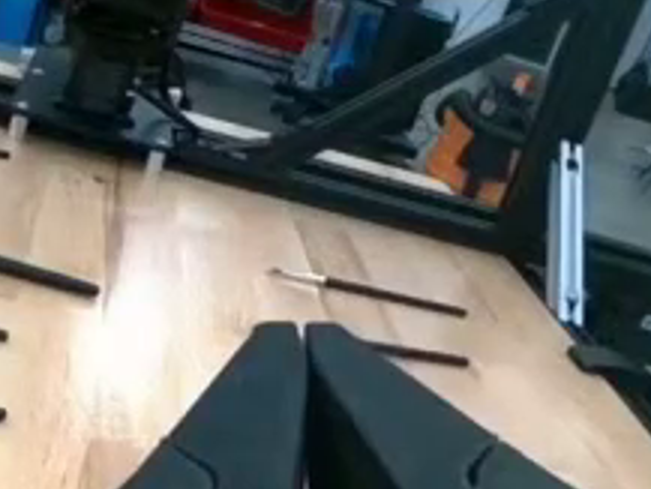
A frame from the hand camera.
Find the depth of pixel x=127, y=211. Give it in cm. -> I'd say 64.0 cm.
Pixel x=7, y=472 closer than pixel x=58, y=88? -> Yes.
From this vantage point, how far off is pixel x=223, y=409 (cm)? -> The camera is 8.1 cm from pixel x=223, y=409.
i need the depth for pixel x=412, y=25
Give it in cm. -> Around 363.4 cm.
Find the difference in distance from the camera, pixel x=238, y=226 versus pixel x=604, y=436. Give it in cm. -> My estimate is 10.6 cm.
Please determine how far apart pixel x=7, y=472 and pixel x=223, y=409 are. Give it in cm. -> I get 31.4 cm.
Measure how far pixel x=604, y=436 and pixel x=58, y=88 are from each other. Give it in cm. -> Around 46.5 cm, point to point.
